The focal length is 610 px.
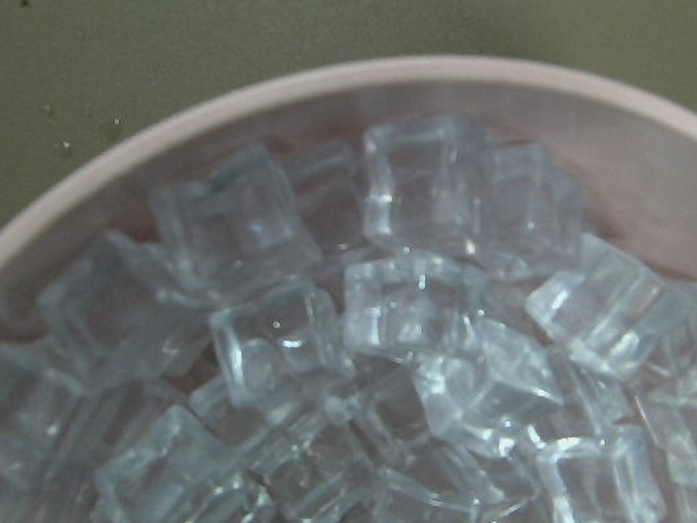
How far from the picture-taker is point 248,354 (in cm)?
13.3

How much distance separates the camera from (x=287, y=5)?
177 mm

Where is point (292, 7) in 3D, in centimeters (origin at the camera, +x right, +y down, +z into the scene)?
(-1.6, -7.4, 17.7)

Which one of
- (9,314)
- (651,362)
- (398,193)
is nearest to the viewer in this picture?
(9,314)

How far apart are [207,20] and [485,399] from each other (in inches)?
5.06

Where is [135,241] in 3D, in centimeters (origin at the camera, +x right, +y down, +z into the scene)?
(-3.8, -0.4, 10.8)

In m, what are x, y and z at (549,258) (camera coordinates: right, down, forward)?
(0.044, -0.001, 0.132)

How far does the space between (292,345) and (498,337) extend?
0.046m

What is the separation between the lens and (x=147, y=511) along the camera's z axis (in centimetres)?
13.4

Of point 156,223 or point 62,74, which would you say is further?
point 62,74

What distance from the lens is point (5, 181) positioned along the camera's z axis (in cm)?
17.5

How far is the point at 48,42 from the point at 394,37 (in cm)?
9.8

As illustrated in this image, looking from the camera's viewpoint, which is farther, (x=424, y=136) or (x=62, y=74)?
(x=62, y=74)

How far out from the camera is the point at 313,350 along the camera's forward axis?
0.444 ft

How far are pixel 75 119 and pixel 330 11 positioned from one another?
0.262 ft

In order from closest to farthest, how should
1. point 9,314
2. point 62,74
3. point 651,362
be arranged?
point 9,314 → point 651,362 → point 62,74

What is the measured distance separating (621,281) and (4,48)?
0.172 metres

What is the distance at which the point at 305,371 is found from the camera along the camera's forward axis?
0.137 meters

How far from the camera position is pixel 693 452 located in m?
0.146

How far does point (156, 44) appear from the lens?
174 millimetres

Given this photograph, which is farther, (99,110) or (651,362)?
(99,110)

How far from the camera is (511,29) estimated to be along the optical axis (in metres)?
0.187

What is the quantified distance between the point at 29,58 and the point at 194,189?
10.1cm
